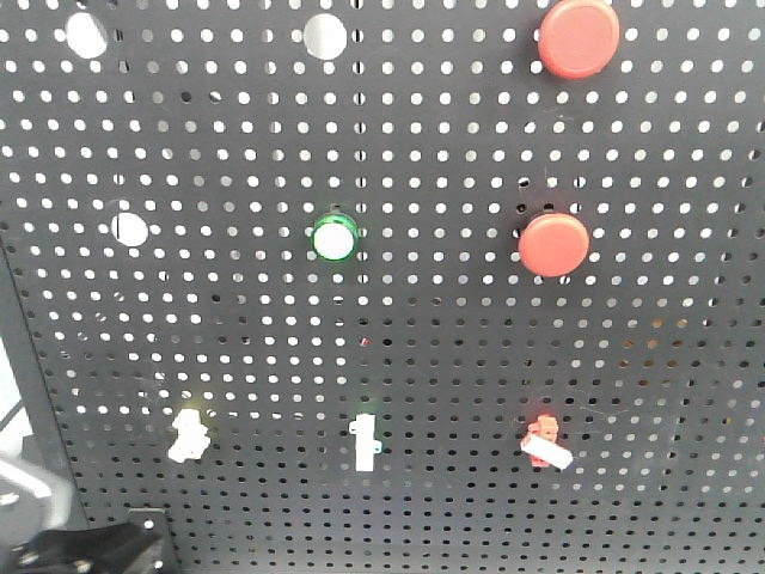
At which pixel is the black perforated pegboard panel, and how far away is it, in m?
(307, 286), 0.375 m
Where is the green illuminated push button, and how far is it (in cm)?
(335, 237), 34.5 cm
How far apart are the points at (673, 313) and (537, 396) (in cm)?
10.4
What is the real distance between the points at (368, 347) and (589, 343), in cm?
14.7
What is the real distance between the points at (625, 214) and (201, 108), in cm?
25.3
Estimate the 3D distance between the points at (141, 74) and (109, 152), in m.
0.051
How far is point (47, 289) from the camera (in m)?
0.386
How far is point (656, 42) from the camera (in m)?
0.309
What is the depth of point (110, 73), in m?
0.322
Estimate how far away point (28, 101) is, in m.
0.331
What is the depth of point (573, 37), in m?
0.286
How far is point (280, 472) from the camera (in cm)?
44.7
